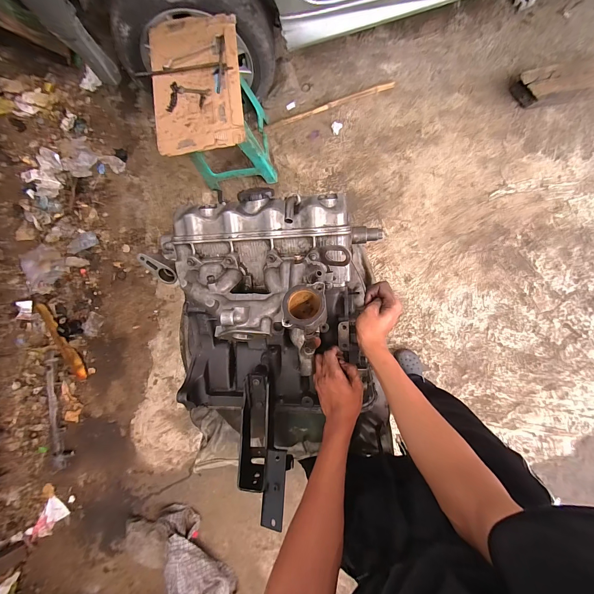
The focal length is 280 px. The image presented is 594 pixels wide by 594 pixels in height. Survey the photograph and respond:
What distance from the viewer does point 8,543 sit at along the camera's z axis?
134.8 cm

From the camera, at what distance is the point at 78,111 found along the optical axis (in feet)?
4.63

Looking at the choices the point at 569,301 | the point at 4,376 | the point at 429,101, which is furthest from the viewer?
the point at 4,376

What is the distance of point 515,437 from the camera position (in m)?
1.10

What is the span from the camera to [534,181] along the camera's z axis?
1143 mm

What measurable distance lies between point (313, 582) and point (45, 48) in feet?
6.86

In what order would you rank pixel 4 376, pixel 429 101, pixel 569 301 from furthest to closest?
pixel 4 376
pixel 429 101
pixel 569 301

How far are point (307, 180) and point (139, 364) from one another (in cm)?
120.8

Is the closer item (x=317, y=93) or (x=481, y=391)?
(x=481, y=391)

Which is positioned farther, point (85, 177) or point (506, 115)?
point (85, 177)

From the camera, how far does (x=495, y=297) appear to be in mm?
1148

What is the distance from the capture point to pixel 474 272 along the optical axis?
1.17 metres

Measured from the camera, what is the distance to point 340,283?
49.2 centimetres

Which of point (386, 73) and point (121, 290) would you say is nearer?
point (386, 73)

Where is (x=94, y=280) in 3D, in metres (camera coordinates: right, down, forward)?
(-0.988, -0.082, 1.382)

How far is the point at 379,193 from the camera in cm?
123.6

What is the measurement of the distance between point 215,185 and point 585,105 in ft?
5.02

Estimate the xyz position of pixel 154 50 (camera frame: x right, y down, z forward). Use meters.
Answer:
(-0.459, -0.792, 0.908)

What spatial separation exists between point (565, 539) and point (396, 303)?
303 millimetres

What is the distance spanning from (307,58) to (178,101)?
2.486ft

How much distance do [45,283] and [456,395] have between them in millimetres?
1901

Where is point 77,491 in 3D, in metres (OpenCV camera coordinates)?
(-1.040, 0.919, 1.341)

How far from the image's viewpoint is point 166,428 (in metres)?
1.32
